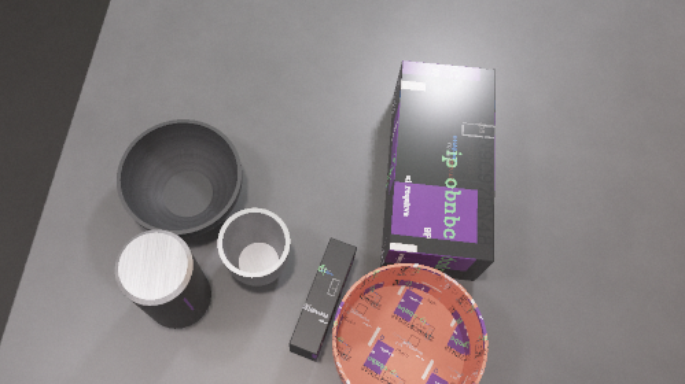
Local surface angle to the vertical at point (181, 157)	51 deg
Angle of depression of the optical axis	68 deg
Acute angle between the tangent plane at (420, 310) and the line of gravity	90 deg
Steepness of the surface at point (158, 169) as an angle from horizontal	39 deg
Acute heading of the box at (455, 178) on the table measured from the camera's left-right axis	85 deg
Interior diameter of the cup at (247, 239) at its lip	0.059 m
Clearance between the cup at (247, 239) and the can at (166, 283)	0.021 m
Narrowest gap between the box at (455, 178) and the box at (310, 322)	0.028 m
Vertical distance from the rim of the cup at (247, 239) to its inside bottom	0.069 m
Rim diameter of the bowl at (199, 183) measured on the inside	0.117 m
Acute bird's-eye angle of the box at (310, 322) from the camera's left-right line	70 deg
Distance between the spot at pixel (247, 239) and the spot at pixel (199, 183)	0.087 m
